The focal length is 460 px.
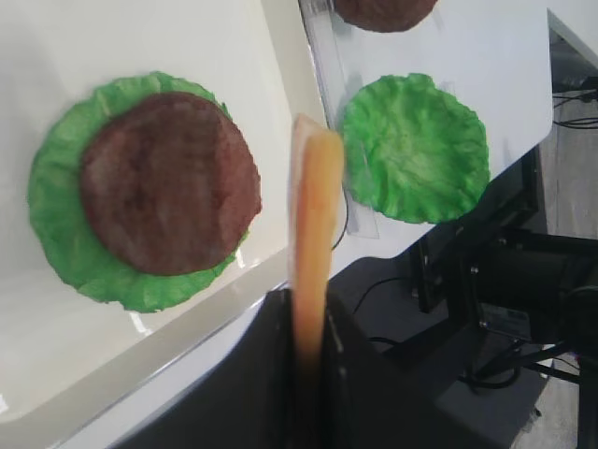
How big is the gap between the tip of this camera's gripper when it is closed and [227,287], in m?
0.18

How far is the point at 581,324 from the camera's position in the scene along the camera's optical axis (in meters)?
0.42

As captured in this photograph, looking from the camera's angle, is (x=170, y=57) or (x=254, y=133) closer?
(x=170, y=57)

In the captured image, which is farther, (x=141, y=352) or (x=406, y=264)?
(x=406, y=264)

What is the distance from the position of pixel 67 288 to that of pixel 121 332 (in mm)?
40

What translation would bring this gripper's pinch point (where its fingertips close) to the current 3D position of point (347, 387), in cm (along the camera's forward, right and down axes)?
(-4.7, 0.7, 0.1)

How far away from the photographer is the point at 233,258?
0.27 meters

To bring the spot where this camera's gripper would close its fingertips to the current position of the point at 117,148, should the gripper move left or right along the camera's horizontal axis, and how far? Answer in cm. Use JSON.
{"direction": "left", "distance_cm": 8.0}

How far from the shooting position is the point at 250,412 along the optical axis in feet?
0.22

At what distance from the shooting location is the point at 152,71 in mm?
252

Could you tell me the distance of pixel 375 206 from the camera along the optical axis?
14.56 inches

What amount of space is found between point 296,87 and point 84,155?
0.15m

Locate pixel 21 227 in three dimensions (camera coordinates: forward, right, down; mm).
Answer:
(217, -131, 11)

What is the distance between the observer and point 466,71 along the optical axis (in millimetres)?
473

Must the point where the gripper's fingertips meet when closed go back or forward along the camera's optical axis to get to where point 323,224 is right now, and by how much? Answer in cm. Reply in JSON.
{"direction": "back", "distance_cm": 3.1}

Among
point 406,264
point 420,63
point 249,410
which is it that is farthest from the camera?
point 406,264

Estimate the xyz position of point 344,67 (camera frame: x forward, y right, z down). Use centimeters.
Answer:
(35.4, 3.4, -10.5)

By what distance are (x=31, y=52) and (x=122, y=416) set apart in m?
0.20

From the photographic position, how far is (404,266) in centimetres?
152.8

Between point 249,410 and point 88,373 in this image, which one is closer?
point 249,410

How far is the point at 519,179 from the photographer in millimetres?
2091

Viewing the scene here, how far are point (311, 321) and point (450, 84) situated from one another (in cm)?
41.4

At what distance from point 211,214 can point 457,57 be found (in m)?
0.34

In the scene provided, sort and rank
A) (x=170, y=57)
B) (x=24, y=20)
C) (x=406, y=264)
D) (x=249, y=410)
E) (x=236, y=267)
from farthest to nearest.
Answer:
1. (x=406, y=264)
2. (x=236, y=267)
3. (x=170, y=57)
4. (x=24, y=20)
5. (x=249, y=410)

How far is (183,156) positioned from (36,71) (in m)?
0.08

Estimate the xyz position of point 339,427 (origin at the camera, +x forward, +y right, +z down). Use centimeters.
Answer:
(6.5, 0.6, 3.2)

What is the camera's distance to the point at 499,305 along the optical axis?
487 mm
